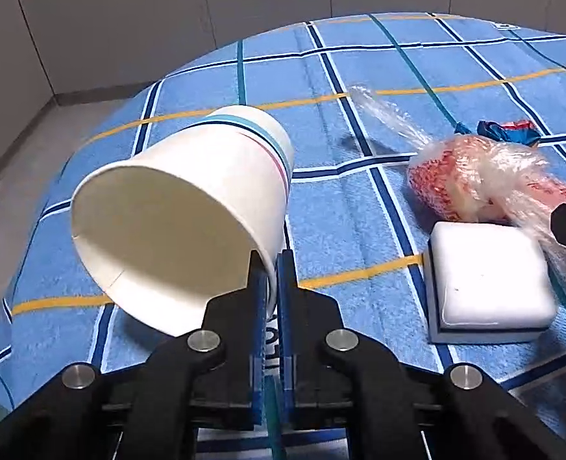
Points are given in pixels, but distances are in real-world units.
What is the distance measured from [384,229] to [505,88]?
201 mm

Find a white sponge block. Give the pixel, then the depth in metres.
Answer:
(489,286), 0.157 metres

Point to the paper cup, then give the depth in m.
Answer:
(184, 218), 0.136 m

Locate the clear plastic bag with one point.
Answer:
(476,176)

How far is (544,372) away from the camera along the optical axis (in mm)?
152

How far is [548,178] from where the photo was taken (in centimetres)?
16.3

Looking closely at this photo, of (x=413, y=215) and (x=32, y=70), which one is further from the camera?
(x=32, y=70)

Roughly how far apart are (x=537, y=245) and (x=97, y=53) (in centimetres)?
165.7

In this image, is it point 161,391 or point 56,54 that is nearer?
point 161,391

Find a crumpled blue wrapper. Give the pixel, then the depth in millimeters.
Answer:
(505,130), 225 millimeters

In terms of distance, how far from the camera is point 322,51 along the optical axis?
356 millimetres

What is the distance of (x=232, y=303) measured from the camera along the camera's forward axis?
0.323 feet

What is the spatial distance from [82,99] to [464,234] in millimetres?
1784

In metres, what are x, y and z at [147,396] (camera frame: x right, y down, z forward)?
(-0.024, 0.031, 0.066)

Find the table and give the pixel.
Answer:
(496, 62)

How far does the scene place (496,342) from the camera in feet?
0.54

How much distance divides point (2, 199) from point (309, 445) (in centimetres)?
149.3

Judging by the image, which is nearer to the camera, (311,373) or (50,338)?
(311,373)

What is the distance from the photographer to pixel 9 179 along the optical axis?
4.192 ft

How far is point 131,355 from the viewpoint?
17.1 cm

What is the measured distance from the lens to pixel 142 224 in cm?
13.5

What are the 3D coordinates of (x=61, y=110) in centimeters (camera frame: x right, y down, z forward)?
(-100.8, -51.0, 156.5)
